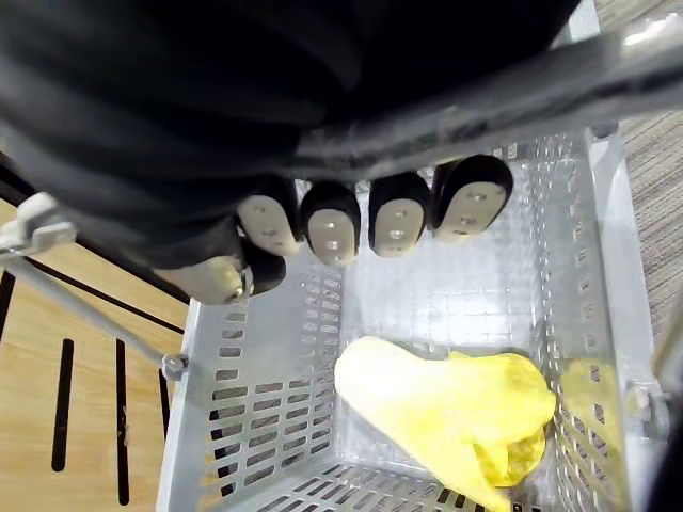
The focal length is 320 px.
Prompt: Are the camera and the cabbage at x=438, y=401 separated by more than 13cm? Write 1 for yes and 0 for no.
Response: 1

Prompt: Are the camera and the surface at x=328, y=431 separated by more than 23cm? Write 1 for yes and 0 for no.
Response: 1

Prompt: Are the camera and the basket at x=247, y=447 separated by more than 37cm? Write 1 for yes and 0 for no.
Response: 0

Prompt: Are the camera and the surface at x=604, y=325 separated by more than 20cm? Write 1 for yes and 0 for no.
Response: 0

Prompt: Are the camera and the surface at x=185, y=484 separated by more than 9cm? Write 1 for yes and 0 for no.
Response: 1

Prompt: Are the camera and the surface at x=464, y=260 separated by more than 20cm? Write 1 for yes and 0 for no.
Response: 1

